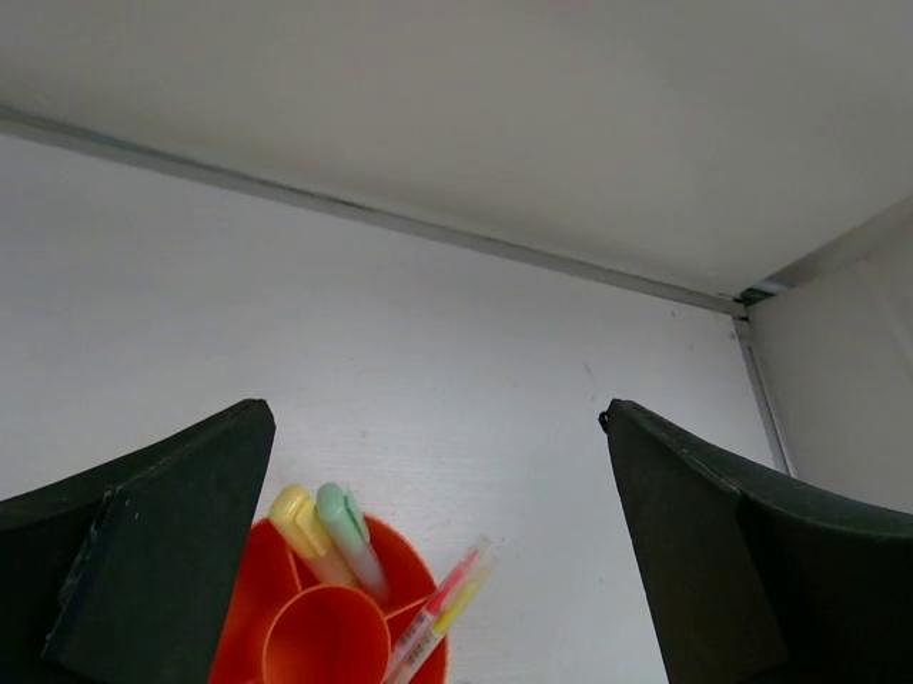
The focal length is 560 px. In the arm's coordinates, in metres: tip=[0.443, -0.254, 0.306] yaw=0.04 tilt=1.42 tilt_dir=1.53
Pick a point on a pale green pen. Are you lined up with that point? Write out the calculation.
Pale green pen: pixel (340, 516)
Spot straight below the gripper: (298, 530)
Offset right in the image ≈ 0.018 m
Offset up in the image ≈ 0.006 m
Image right, in the arm's axes = (cos(yaw), sin(yaw)) = (cos(0.04), sin(0.04)) = (0.999, 0.040)
Image up, in the arm's axes = (-sin(yaw), cos(yaw)) = (-0.040, 0.999)
Move = offset right × image right + offset up × image up = 0.018 × (0.999, 0.040) + 0.006 × (-0.040, 0.999) = (0.018, 0.007) m
Target = tip + move = (0.443, -0.254) + (0.018, 0.007) = (0.461, -0.247) m
Length of the move = √(0.018² + 0.007²) = 0.019 m
Lined up (within 0.02 m)? 0.019 < 0.02, so yes
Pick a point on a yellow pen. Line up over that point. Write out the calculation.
Yellow pen: pixel (293, 512)
Spot straight below the gripper: (298, 530)
Offset right in the image ≈ -0.005 m
Offset up in the image ≈ 0.007 m
Image right, in the arm's axes = (cos(yaw), sin(yaw)) = (cos(0.04), sin(0.04)) = (0.999, 0.040)
Image up, in the arm's axes = (-sin(yaw), cos(yaw)) = (-0.040, 0.999)
Move = offset right × image right + offset up × image up = -0.005 × (0.999, 0.040) + 0.007 × (-0.040, 0.999) = (-0.005, 0.007) m
Target = tip + move = (0.443, -0.254) + (-0.005, 0.007) = (0.438, -0.247) m
Length of the move = √((-0.005)² + 0.007²) = 0.009 m
Lined up already (within 0.02 m)? 0.009 < 0.02, so yes
